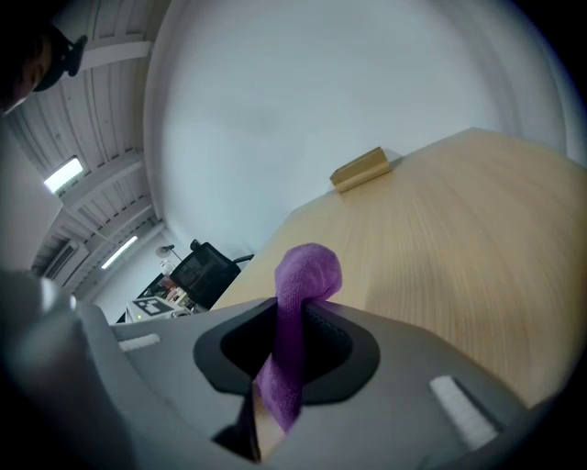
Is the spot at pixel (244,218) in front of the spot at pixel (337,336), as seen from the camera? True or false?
False

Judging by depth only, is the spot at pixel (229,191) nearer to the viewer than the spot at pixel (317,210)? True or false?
False

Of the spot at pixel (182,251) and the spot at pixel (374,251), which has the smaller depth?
The spot at pixel (374,251)

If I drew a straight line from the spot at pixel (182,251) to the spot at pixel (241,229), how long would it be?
124.2 inches

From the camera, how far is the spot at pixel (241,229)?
51.5 inches

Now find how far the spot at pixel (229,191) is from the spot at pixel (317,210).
32.3 inches

